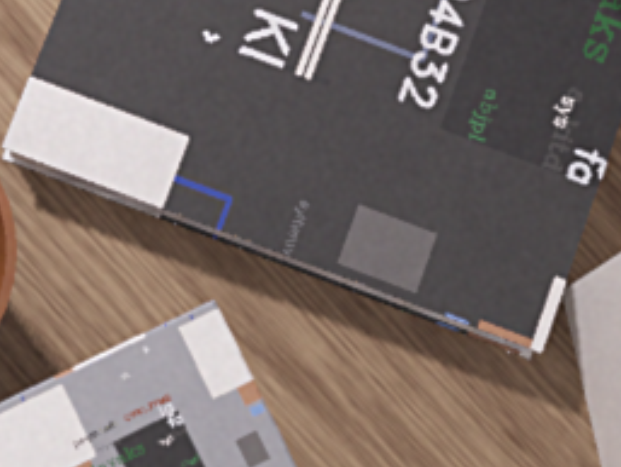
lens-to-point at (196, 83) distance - 81.6 cm.
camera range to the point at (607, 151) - 82.8 cm.
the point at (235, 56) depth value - 81.9 cm.
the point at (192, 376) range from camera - 65.6 cm.
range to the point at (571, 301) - 82.9 cm.
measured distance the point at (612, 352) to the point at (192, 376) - 18.1 cm.
